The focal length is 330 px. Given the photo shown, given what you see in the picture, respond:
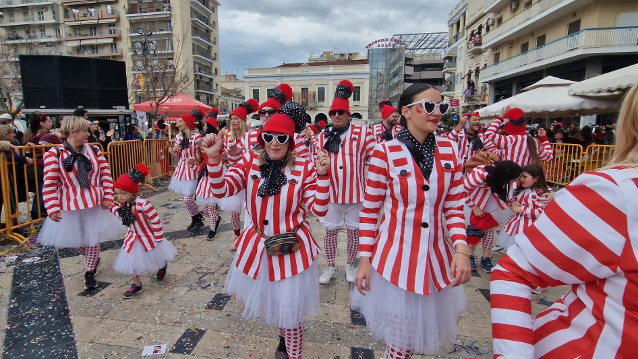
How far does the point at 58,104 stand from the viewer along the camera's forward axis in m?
10.7

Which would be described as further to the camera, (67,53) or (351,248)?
(67,53)

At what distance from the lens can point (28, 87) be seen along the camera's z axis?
10414 millimetres

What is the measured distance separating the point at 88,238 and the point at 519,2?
3121 centimetres

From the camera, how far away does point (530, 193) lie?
3834 millimetres

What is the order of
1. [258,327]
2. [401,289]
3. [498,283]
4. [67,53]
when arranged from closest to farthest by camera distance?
1. [498,283]
2. [401,289]
3. [258,327]
4. [67,53]

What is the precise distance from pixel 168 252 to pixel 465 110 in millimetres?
36805

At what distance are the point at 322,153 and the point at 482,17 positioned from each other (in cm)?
3692

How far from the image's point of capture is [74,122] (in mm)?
3983

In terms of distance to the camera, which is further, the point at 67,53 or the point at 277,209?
the point at 67,53

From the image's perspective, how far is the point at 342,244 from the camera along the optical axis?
18.9 ft

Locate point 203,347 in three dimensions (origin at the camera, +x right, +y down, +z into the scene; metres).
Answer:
(-1.04, 1.52, 2.97)

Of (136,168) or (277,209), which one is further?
(136,168)

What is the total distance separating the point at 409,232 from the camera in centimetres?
215

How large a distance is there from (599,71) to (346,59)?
47.9 metres

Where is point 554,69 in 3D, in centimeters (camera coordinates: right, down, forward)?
(1485, -699, 2052)

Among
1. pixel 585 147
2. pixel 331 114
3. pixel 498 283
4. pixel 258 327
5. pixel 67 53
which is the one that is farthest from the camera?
pixel 67 53

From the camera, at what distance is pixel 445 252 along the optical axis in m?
2.21

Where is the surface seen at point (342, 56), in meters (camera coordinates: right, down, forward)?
(4.50, -23.67, 62.99)

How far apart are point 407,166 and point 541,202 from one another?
240 centimetres

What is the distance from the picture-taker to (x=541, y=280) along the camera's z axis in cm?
109

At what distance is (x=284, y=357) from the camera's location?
2793mm

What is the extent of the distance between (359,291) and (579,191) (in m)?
1.55
